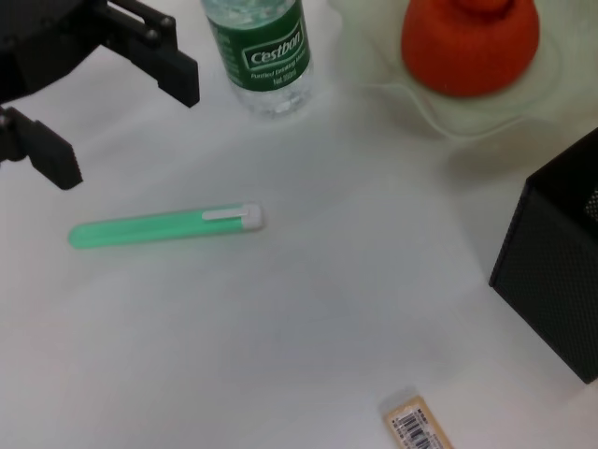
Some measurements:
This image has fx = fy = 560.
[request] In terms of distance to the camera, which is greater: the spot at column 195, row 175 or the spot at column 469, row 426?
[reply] the spot at column 195, row 175
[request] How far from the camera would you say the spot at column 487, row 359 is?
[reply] 0.306 meters
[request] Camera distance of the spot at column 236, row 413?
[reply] 0.309 meters
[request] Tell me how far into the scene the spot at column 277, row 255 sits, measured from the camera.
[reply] 0.353 meters
